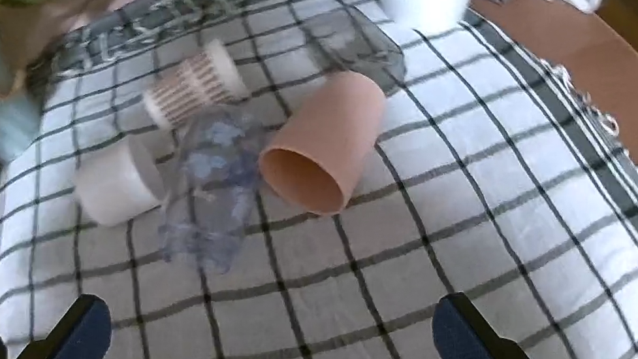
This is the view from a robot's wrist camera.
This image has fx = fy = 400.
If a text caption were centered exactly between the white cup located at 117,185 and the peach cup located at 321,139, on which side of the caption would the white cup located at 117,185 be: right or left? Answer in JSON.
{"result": "left"}
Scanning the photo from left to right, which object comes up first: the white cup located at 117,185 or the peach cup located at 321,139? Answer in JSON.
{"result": "the white cup"}
